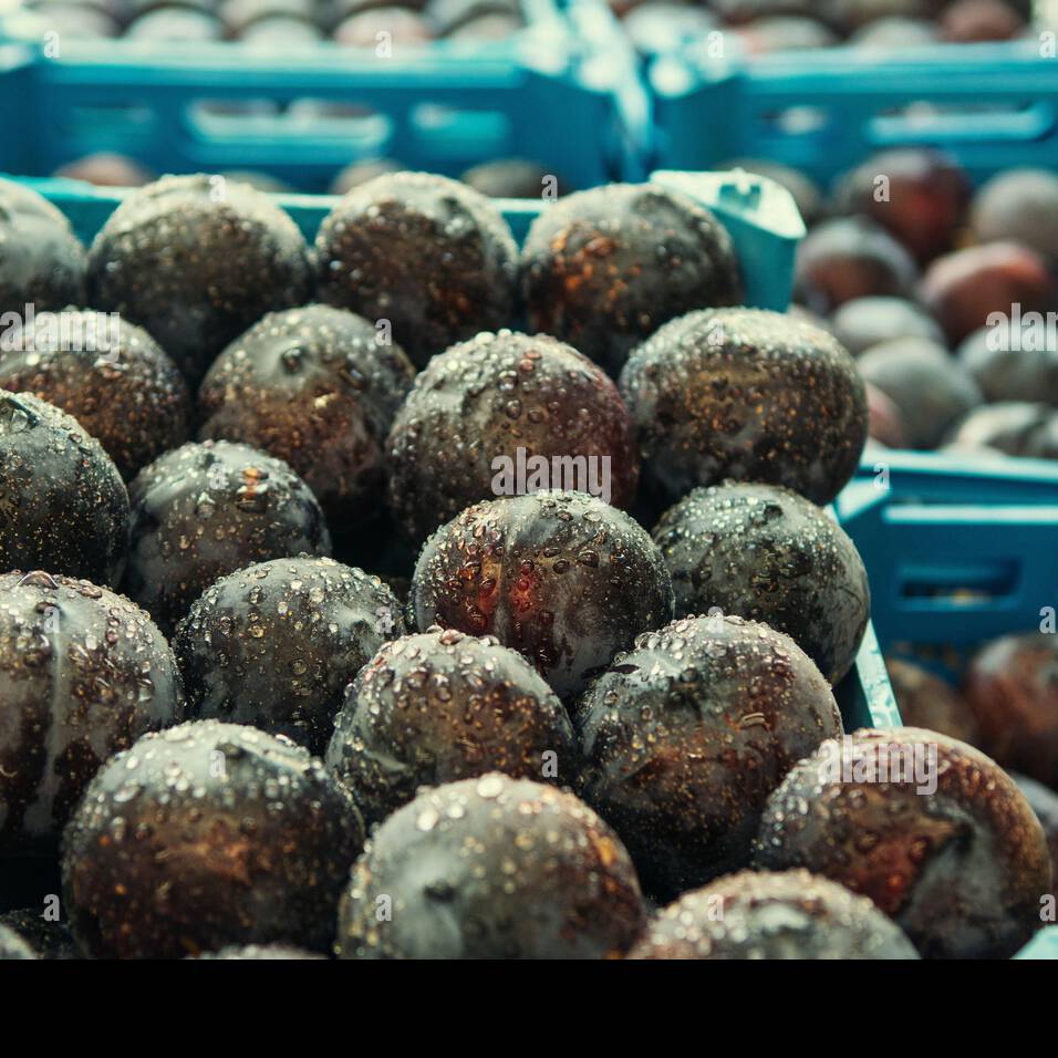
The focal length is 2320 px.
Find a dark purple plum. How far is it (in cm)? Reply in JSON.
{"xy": [24, 697], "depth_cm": 42.2}
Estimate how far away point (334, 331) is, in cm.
54.3
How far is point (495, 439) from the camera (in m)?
0.497
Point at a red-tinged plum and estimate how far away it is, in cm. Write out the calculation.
Location: (916, 839)
Edges: (787, 776), (1040, 896)
Size in pixels = sqrt((1040 - 787)^2 + (896 - 776)^2) = 280 px
True size: about 5.0 cm
Depth = focal length * true size / size in pixels = 2320 * 5.0 / 280 = 41.4 cm
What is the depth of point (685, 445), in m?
0.524
